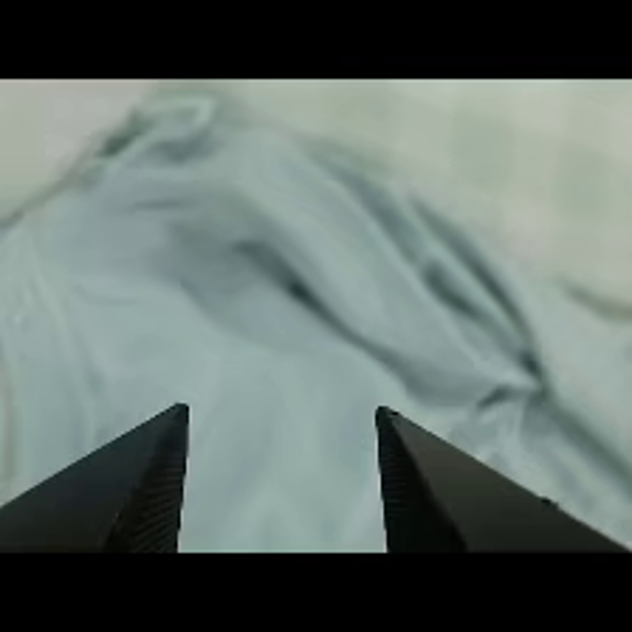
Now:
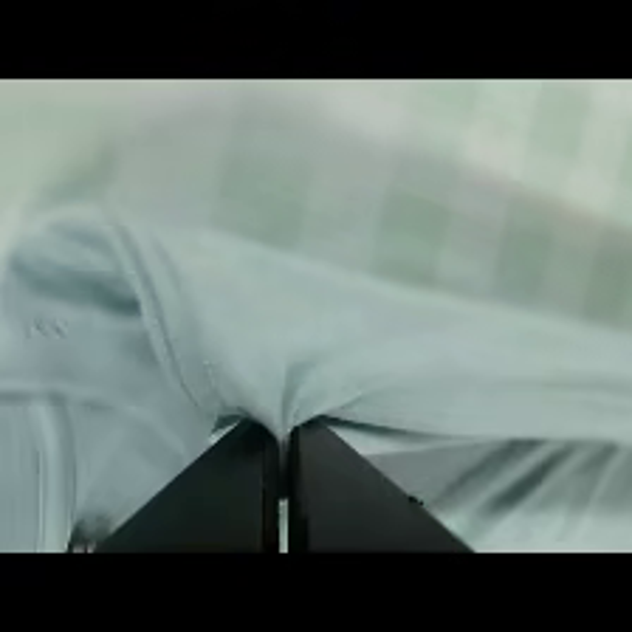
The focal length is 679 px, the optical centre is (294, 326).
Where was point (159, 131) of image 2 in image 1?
out of view
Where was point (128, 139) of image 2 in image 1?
out of view
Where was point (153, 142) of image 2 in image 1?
out of view
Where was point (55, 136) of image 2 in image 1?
out of view
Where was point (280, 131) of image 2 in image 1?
out of view
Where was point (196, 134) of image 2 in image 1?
out of view
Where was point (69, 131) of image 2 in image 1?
out of view
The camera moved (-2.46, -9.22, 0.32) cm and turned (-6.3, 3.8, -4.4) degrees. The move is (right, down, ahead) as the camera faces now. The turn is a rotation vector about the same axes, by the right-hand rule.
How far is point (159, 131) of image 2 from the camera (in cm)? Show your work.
In image 1: out of view, so can't triangulate
Depth ≈ 23.0 cm
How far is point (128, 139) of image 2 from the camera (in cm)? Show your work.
In image 1: out of view, so can't triangulate
Depth ≈ 22.6 cm
